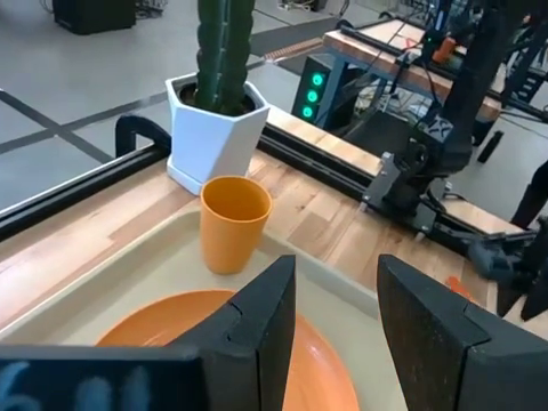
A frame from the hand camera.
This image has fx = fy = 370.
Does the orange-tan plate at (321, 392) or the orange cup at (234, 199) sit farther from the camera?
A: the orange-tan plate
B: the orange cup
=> B
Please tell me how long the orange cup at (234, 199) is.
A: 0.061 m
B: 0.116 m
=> B
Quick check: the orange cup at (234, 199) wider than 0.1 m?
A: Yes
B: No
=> B
